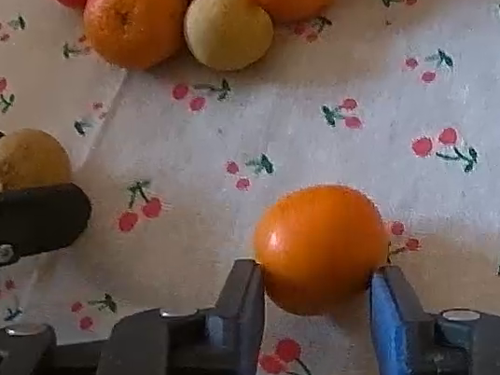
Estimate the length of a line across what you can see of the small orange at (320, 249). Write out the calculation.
True span ~ 2.5 cm
Edges: (292, 192), (346, 299)
Span in pixels = sqrt((346 - 292)**2 + (299 - 192)**2) = 120 px
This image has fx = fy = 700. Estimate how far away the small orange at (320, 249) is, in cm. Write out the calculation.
Depth = focal length * true span / span in pixels = 700 * 2.5 / 120 = 14.6 cm
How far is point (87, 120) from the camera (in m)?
0.22
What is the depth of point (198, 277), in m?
0.19
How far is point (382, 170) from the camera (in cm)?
20.2
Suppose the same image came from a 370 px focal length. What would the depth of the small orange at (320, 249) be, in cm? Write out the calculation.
Depth = focal length * true span / span in pixels = 370 * 2.5 / 120 = 7.7 cm
